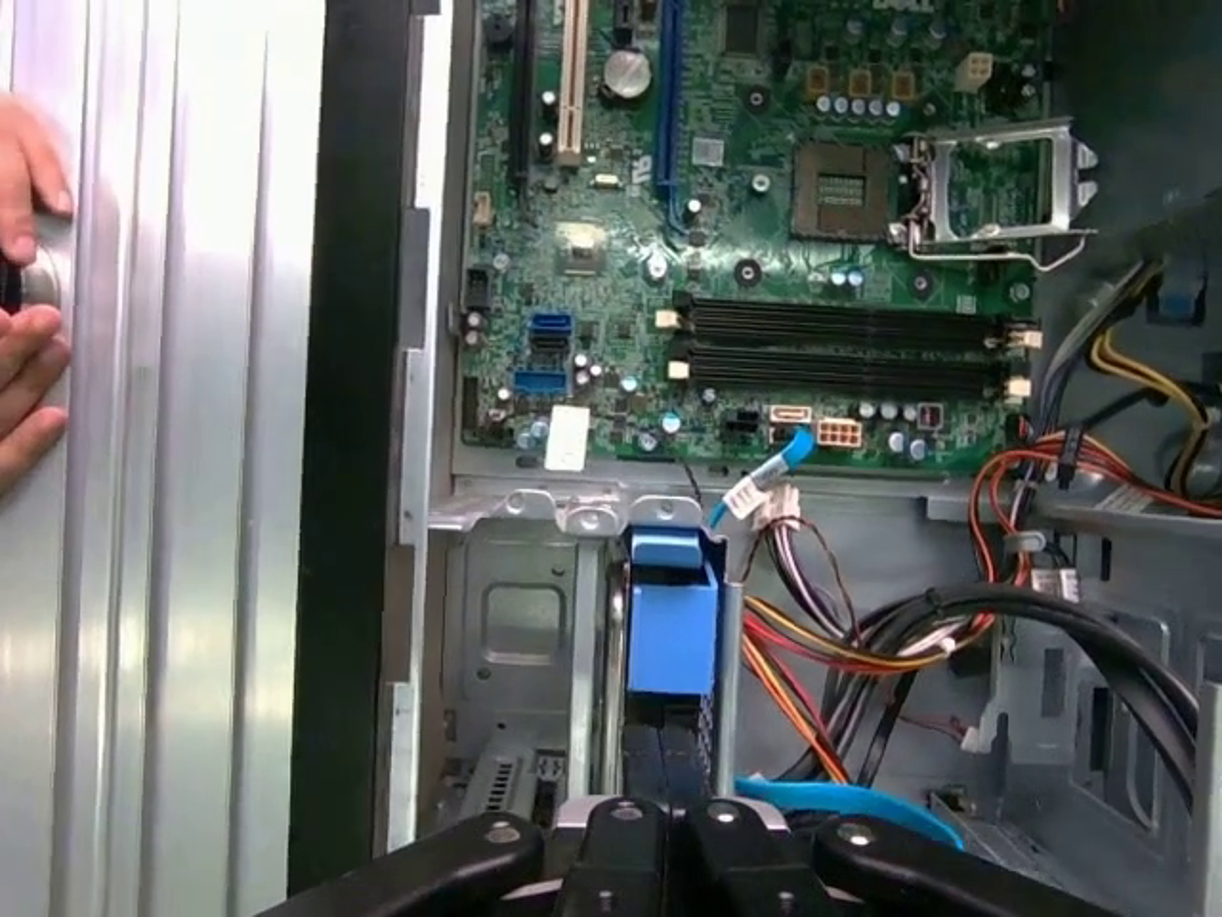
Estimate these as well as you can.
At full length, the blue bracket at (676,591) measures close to 4.0 cm.
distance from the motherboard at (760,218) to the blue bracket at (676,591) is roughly 20.0 cm
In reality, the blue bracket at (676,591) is 2.2 cm wide.
